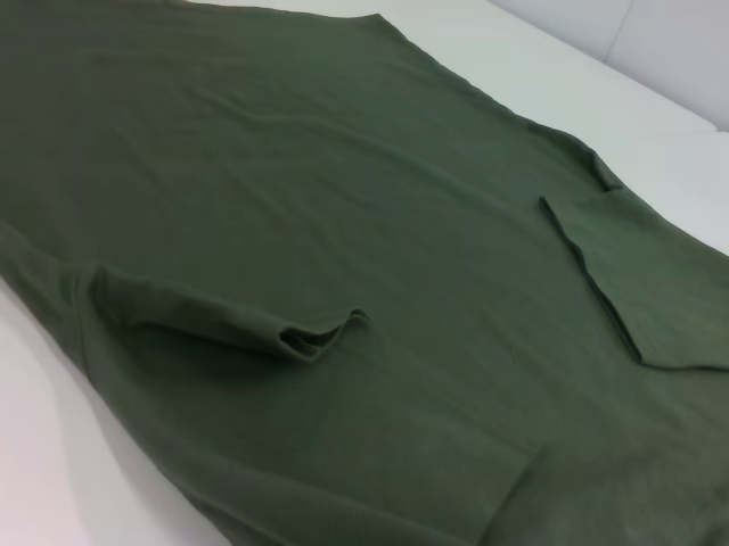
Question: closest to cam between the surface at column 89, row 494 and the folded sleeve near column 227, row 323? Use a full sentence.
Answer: Of the surface at column 89, row 494 and the folded sleeve near column 227, row 323, the shallower in depth is the surface at column 89, row 494.

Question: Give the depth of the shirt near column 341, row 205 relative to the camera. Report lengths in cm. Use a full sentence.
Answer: Measured from the camera, the shirt near column 341, row 205 is 44.1 cm away.

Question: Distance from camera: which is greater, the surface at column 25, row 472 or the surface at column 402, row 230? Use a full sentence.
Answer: Between the surface at column 25, row 472 and the surface at column 402, row 230, the greater distance from the camera belongs to the surface at column 402, row 230.

